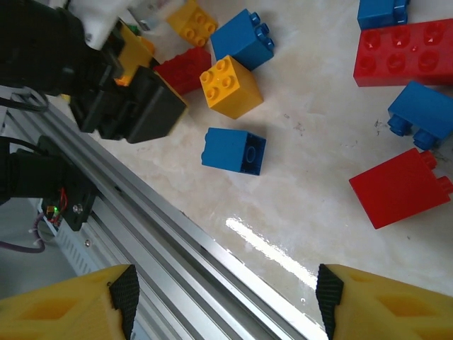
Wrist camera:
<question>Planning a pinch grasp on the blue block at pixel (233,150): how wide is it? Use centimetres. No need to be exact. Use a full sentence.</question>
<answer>The blue block at pixel (233,150) is roughly 3cm across.</answer>
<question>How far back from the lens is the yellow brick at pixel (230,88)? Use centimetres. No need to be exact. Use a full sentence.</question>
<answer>In this image, the depth of the yellow brick at pixel (230,88) is roughly 21cm.</answer>
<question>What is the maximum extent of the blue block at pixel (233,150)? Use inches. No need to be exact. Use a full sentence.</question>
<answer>From one end to the other, the blue block at pixel (233,150) is roughly 2in.</answer>
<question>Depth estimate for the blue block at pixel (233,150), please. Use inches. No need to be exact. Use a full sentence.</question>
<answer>In camera coordinates, the blue block at pixel (233,150) has a depth of 8in.</answer>
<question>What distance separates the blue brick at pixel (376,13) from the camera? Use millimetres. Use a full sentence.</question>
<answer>The distance from the camera to the blue brick at pixel (376,13) is 165mm.</answer>
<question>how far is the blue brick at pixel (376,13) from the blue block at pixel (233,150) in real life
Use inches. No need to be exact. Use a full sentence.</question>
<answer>Measured point to point, the blue block at pixel (233,150) and the blue brick at pixel (376,13) are 5in apart.</answer>
